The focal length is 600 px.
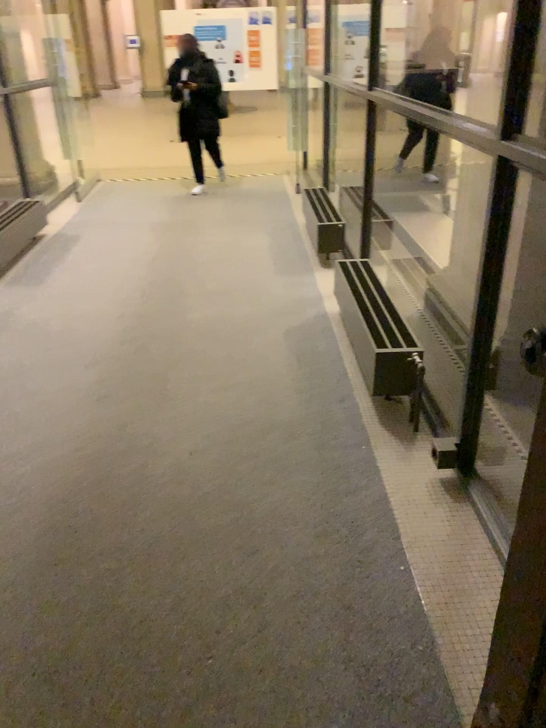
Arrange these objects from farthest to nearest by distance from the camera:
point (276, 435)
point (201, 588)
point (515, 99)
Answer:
point (276, 435)
point (201, 588)
point (515, 99)

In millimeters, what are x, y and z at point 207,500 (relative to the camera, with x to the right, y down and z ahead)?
(-224, 504, 2109)

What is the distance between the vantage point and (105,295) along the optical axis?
12.8ft

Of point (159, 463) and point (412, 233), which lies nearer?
point (159, 463)

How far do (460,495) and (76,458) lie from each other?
1439 mm

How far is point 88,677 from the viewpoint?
5.01ft

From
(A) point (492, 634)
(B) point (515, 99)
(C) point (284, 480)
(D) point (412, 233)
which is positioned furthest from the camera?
(D) point (412, 233)

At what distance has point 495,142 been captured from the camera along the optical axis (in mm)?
1714

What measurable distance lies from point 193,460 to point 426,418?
97 centimetres

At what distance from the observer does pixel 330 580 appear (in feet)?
5.83

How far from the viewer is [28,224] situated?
4887 millimetres

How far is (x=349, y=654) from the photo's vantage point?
1.56m

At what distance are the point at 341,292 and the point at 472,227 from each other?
0.68 metres

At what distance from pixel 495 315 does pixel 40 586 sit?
1607 mm

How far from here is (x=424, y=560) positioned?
1.84 meters

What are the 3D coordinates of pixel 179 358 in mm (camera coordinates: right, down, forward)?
(-474, 11, 3090)

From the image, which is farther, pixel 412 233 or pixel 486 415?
pixel 412 233

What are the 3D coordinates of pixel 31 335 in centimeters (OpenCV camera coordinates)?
(-136, -12, 341)

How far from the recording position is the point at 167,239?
4.93 metres

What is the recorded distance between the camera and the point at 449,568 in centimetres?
180

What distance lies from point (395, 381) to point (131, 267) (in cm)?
253

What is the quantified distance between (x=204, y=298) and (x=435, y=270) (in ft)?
4.61

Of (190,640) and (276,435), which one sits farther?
(276,435)
